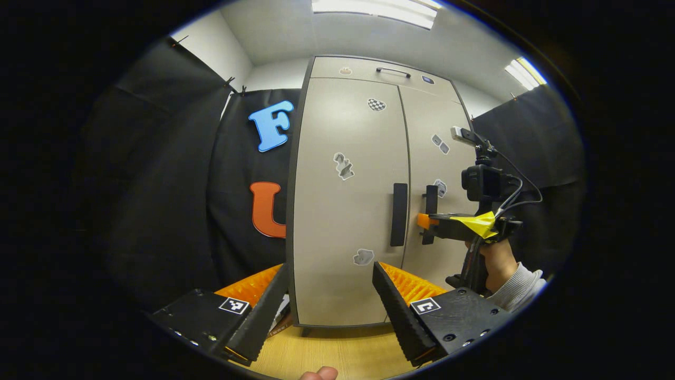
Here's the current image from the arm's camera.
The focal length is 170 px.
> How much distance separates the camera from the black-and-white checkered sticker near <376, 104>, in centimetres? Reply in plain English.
The camera sees the black-and-white checkered sticker near <376, 104> at a depth of 32.8 centimetres.
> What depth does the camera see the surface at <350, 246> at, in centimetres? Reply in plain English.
From the viewpoint of this photo, the surface at <350, 246> is 30.8 centimetres away.
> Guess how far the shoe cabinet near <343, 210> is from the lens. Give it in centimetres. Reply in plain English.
Measured from the camera, the shoe cabinet near <343, 210> is 31.1 centimetres away.
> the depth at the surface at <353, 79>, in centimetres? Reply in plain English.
The camera's distance to the surface at <353, 79> comes out to 33.3 centimetres.
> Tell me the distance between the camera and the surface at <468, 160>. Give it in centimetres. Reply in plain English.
From the lens, the surface at <468, 160> is about 32.8 centimetres away.
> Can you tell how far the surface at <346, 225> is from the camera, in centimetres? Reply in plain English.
The z-distance from the camera to the surface at <346, 225> is 30.9 centimetres.
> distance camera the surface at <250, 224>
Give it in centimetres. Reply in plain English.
The surface at <250, 224> appears at a camera distance of 63.8 centimetres.
